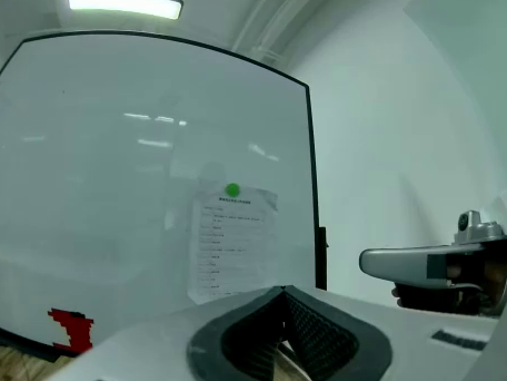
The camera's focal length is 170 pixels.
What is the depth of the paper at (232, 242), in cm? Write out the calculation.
Actual span: about 21.0 cm
Opposite edges: (190, 242), (276, 242)
Span in pixels = 276 - 190 = 86 px
Distance from the camera = focal length * actual span / span in pixels = 170 * 21.0 / 86 = 41.5 cm
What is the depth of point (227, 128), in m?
0.41
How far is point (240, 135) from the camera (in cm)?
43.4
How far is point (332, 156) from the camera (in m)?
1.04
